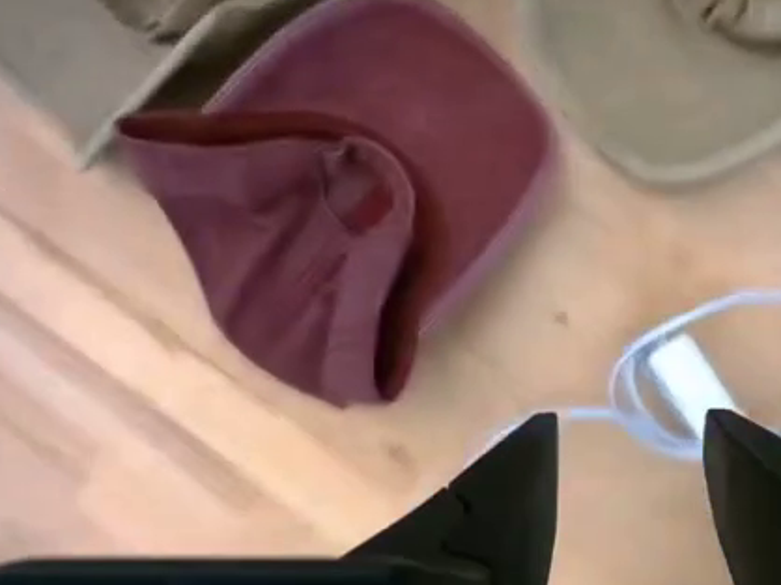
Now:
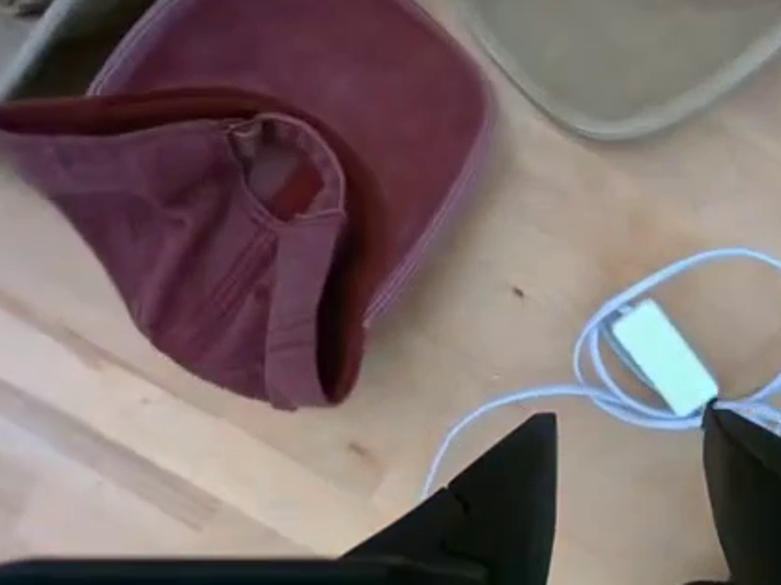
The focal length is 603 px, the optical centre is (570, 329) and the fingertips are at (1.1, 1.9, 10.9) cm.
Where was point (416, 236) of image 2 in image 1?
[473, 258]
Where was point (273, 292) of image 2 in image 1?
[339, 297]
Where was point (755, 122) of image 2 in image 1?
out of view
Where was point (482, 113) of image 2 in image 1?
[544, 150]
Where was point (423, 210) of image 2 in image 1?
[481, 234]
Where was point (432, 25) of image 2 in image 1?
[505, 69]
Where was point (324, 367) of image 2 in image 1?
[379, 368]
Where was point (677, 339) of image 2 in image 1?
[709, 374]
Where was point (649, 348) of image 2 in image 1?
[681, 380]
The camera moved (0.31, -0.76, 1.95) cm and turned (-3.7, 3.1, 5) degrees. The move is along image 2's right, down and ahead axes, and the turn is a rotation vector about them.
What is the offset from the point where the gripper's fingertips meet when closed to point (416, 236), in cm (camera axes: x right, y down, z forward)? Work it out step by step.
Same point in image 1: (473, 258)
Lens distortion: small, but there's too little parallax to triangulate reliably
Depth by eye ≈ 28.0 cm
Right of the camera = (x − centre x) × depth / focal length = (416 − 570) × 28.0 / 603 = -7.2 cm
Down from the camera = (y − centre y) × depth / focal length = (236 − 329) × 28.0 / 603 = -4.3 cm
From the fingertips = (right, down, depth) − fingertips = (-7.2, -4.3, 28.0) − (1.1, 1.9, 10.9) = (-8.3, -6.2, 17.1) cm
Between the fingers? no
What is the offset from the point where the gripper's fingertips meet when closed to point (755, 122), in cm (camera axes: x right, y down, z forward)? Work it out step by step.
Same point in image 1: out of view, so can't triangulate
Depth by eye ≈ 30.5 cm
Right of the camera = (x − centre x) × depth / focal length = (755 − 570) × 30.5 / 603 = 9.4 cm
Down from the camera = (y − centre y) × depth / focal length = (122 − 329) × 30.5 / 603 = -10.5 cm
From the fingertips = (right, down, depth) − fingertips = (9.4, -10.5, 30.5) − (1.1, 1.9, 10.9) = (8.3, -12.4, 19.6) cm
Between the fingers? no
